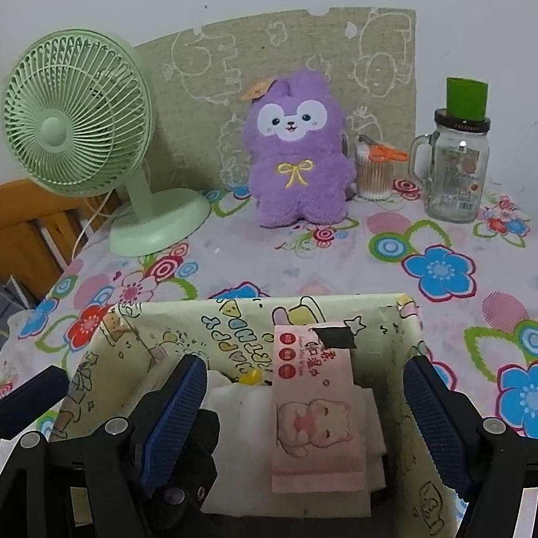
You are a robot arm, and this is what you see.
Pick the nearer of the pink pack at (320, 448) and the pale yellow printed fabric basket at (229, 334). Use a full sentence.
Looking at the pink pack at (320, 448) and the pale yellow printed fabric basket at (229, 334), the camera sits closer to the pink pack.
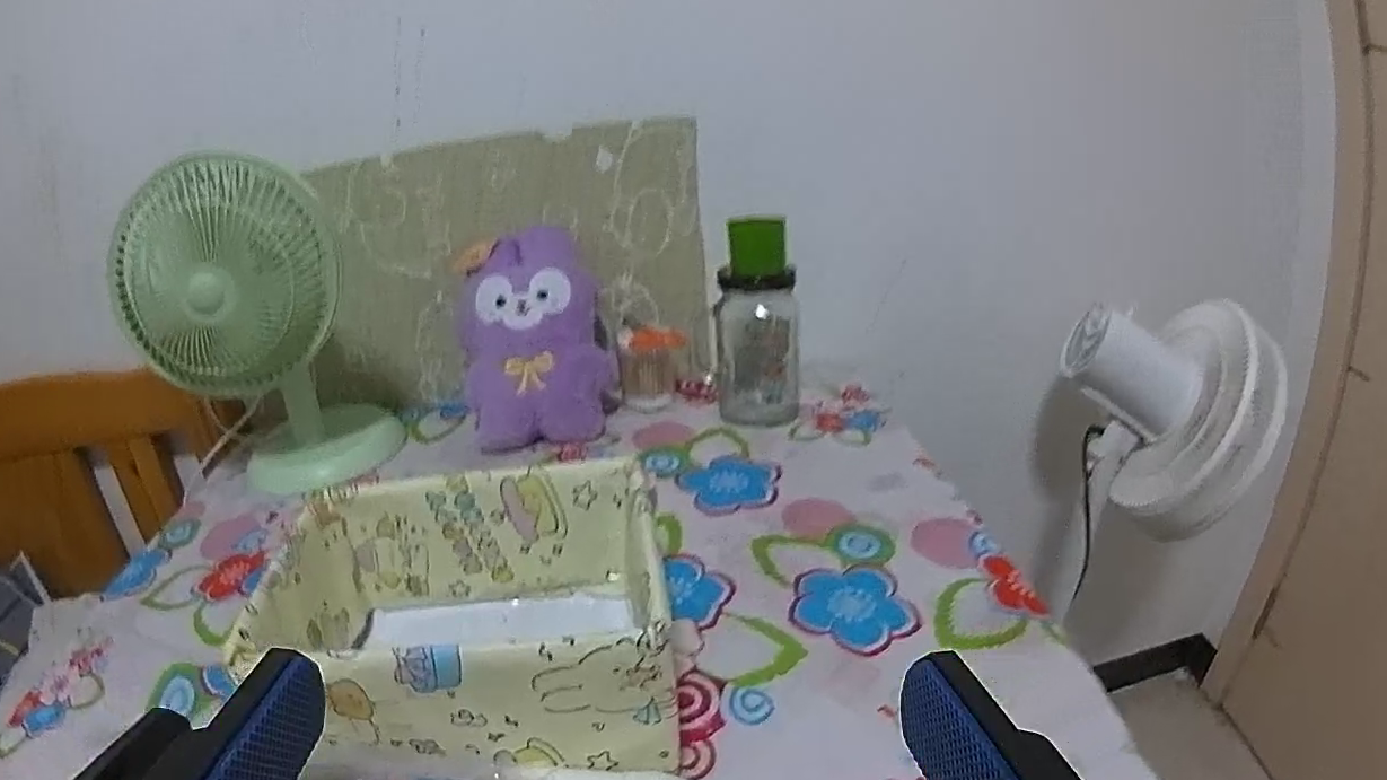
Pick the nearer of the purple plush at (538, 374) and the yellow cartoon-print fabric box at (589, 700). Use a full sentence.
Looking at the purple plush at (538, 374) and the yellow cartoon-print fabric box at (589, 700), the camera sits closer to the yellow cartoon-print fabric box.
